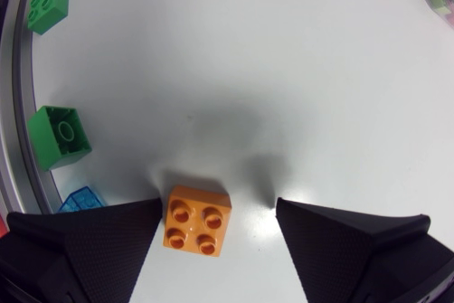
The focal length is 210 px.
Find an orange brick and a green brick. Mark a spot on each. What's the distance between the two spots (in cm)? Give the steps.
Orange brick: pixel (198, 207), depth ≈ 9.8 cm
Green brick: pixel (58, 137), depth ≈ 8.9 cm
Gap in the image plane ≈ 8.8 cm
Depth gap = 9.8 − 8.9 = 0.9 cm
Total distance = √(gap in the image plane² + depth gap²) = √(8.8² + 0.9²) = 8.8 cm
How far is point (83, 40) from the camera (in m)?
0.10
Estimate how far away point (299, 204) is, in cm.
8.4
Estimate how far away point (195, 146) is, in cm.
11.4
